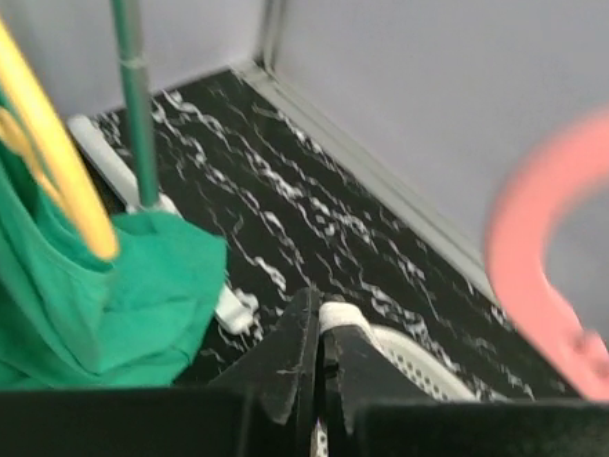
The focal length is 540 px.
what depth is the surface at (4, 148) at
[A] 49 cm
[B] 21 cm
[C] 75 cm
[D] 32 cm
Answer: [D]
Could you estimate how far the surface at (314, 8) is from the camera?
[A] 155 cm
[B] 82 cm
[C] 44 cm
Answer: [B]
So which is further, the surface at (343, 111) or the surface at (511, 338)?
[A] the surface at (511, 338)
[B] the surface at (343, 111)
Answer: [B]
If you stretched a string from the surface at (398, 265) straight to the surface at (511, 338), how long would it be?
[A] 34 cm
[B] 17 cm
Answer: [B]
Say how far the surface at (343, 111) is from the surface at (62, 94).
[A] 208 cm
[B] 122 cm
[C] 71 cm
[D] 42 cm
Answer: [D]
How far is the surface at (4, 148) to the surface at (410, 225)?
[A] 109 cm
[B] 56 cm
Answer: [B]
